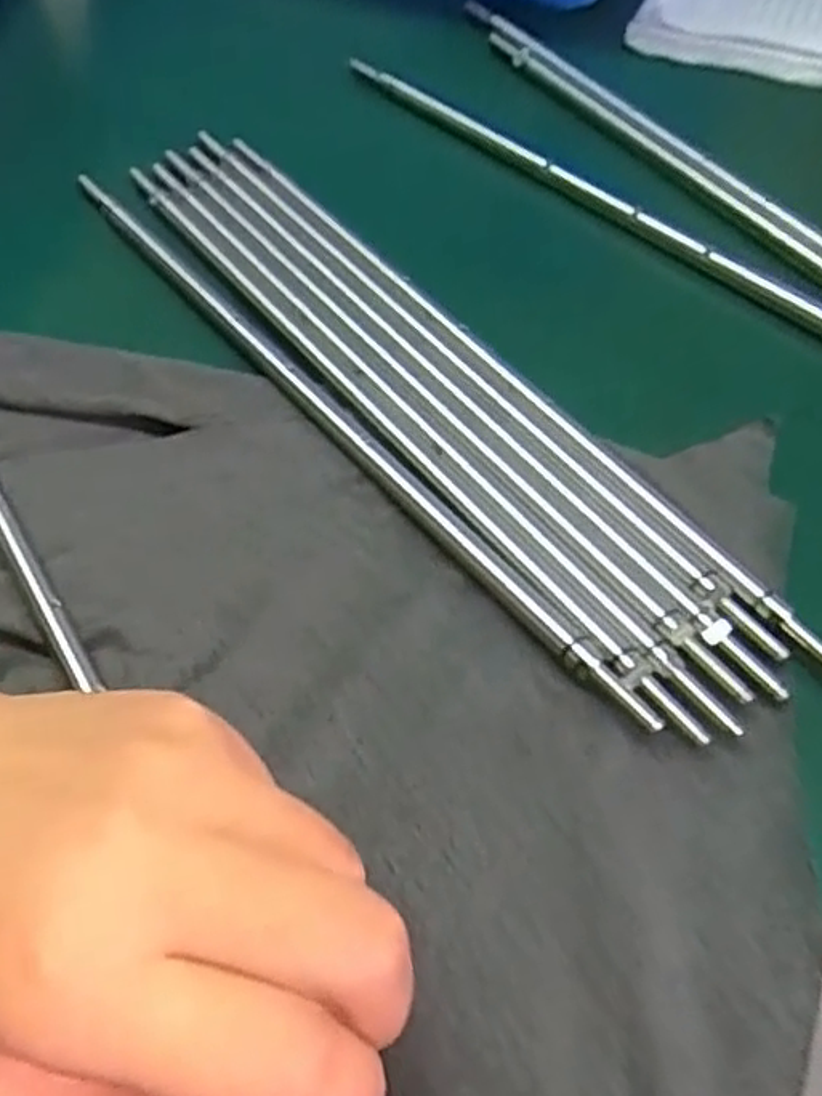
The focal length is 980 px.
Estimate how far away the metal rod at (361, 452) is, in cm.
28.6
